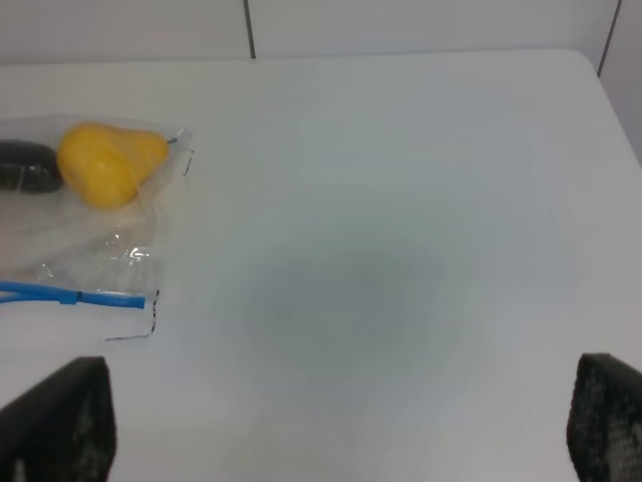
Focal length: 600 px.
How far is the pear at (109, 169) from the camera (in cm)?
51.3
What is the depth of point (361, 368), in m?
0.425
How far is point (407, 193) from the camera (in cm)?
54.3
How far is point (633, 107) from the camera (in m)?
0.738
